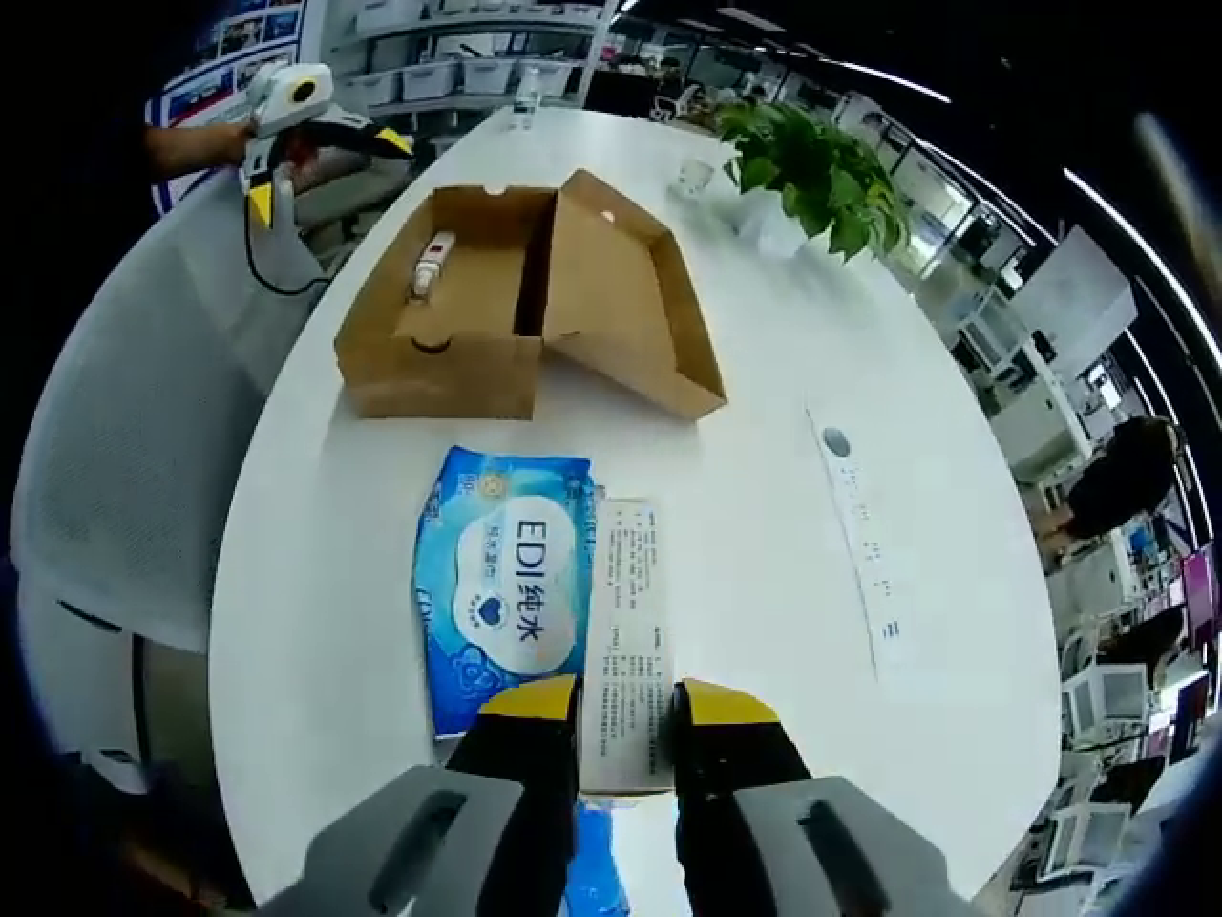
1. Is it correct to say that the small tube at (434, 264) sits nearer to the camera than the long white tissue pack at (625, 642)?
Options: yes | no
no
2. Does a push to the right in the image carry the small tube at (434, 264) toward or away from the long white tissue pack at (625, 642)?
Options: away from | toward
toward
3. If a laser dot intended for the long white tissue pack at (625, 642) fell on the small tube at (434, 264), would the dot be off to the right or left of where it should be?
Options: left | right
left
